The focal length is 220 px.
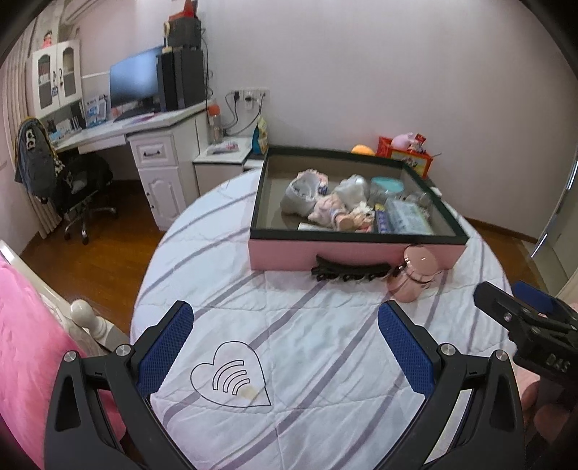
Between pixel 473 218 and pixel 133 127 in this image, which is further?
pixel 473 218

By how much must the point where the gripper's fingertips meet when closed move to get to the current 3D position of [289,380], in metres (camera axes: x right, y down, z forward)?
(0.005, 0.082, 0.026)

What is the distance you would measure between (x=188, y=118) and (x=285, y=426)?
128.7 centimetres

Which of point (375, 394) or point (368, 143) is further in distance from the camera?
point (368, 143)

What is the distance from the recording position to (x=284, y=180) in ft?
1.290

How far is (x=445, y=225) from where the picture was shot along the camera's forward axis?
0.266m

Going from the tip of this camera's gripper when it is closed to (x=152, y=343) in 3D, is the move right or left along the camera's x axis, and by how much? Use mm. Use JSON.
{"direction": "left", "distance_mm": 51}

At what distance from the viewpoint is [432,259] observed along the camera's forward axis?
20.3 cm

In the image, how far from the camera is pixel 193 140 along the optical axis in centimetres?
109.8

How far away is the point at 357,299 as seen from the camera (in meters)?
0.220

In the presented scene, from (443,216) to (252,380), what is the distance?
1.077ft

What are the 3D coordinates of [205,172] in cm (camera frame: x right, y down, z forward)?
(-44.5, -37.4, 117.8)

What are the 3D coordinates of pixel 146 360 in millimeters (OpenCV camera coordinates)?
(-49, 44, 60)

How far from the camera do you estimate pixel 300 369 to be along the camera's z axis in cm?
16.4

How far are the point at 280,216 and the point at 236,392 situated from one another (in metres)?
0.232

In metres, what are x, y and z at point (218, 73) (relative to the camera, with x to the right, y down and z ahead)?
(-0.414, -1.047, 1.087)

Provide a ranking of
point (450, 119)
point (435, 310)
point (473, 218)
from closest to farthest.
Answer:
1. point (435, 310)
2. point (450, 119)
3. point (473, 218)

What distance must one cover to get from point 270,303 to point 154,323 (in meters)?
0.121

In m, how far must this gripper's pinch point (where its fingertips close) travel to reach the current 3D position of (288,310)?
0.086

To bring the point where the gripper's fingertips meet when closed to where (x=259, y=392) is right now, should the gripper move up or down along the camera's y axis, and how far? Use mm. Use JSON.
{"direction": "down", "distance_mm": 89}

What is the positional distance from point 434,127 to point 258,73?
1208 millimetres

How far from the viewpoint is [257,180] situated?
397 millimetres

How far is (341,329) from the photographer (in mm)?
194

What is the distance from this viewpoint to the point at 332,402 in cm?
14.2

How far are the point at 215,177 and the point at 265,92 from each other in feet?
2.057

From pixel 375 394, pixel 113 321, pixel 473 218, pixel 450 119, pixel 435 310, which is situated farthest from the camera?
pixel 473 218
